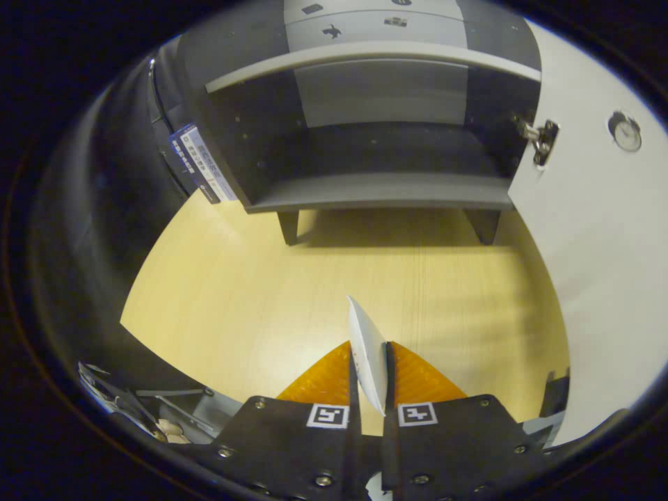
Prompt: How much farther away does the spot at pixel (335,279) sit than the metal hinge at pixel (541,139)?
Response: 0.200 m

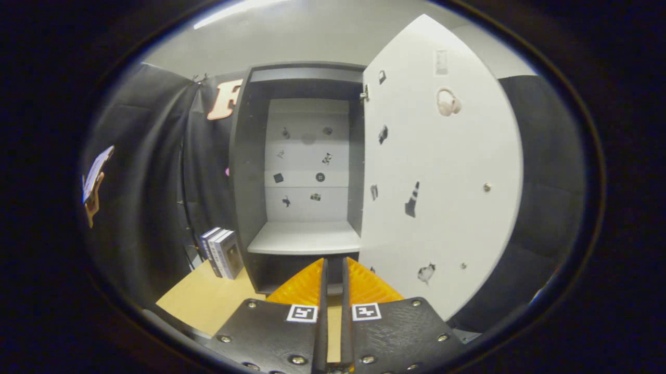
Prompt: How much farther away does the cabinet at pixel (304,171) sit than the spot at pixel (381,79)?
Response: 0.430 m

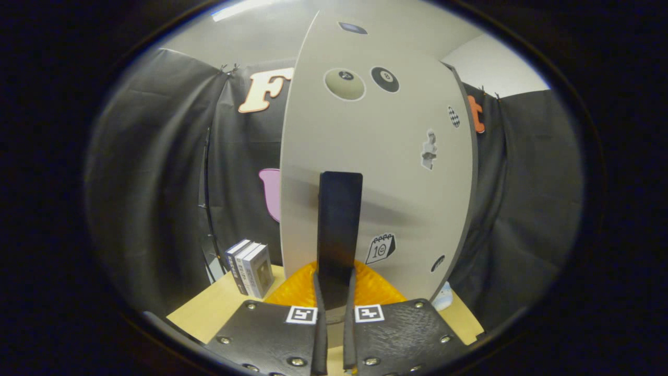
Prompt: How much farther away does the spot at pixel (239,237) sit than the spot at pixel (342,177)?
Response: 0.502 m

